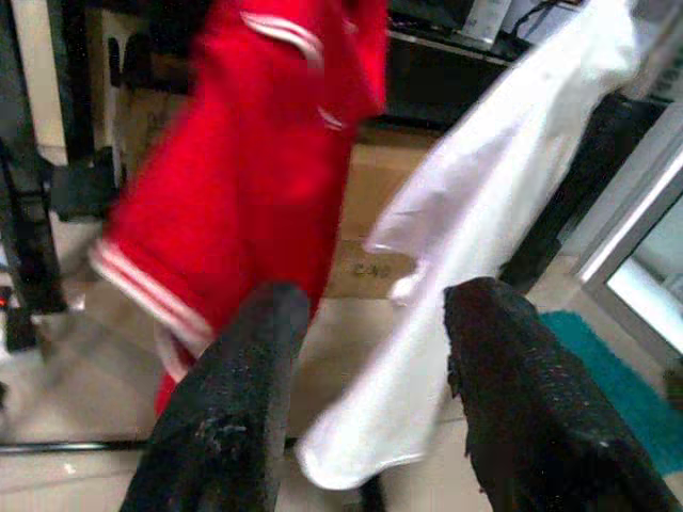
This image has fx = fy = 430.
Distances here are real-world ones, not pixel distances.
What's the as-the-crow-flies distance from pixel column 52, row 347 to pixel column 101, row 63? 61.0 cm
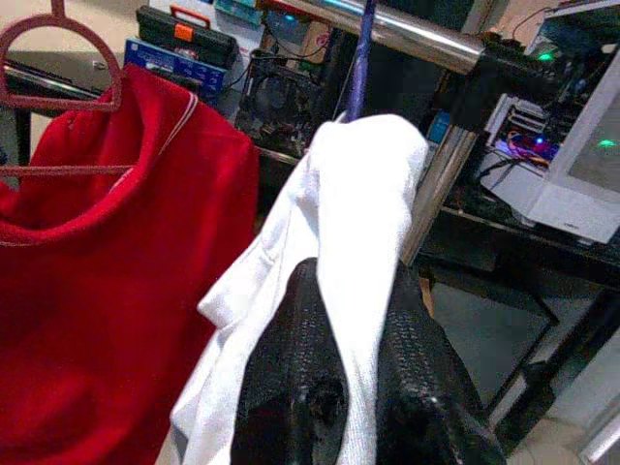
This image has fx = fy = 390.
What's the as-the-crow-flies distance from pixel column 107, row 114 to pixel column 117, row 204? 8.5 cm
